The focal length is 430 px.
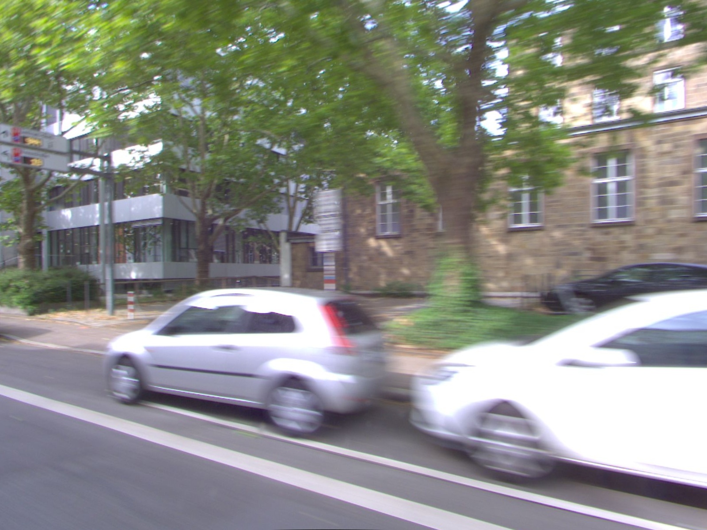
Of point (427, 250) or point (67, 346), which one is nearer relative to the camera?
point (67, 346)

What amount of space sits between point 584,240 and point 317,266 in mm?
14696

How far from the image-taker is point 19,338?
35.7ft

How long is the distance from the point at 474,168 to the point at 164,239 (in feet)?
90.4

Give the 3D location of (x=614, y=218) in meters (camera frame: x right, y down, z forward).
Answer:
(11.57, -1.99, 20.12)

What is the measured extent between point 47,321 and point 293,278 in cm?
1581

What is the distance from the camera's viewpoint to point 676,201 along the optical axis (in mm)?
18923

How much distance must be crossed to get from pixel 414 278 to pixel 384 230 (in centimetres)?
342

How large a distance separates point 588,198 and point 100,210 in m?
34.2

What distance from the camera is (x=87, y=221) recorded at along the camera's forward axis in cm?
3524

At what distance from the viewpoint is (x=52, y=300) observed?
50.8 ft

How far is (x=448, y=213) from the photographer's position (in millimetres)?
8705

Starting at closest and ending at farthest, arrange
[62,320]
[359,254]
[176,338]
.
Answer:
[176,338]
[62,320]
[359,254]

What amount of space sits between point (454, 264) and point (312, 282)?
19502 mm

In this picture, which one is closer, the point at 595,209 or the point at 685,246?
the point at 685,246

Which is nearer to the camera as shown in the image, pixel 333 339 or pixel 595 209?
pixel 333 339

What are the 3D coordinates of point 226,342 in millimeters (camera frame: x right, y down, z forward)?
(-1384, 805, 4625)

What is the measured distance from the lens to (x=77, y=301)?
16277 millimetres

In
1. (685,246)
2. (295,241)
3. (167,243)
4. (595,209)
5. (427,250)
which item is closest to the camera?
(685,246)

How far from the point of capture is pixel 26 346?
981 cm

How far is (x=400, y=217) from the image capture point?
2467cm

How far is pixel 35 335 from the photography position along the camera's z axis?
1123 centimetres

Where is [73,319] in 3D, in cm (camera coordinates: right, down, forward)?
(-908, 171, 1346)
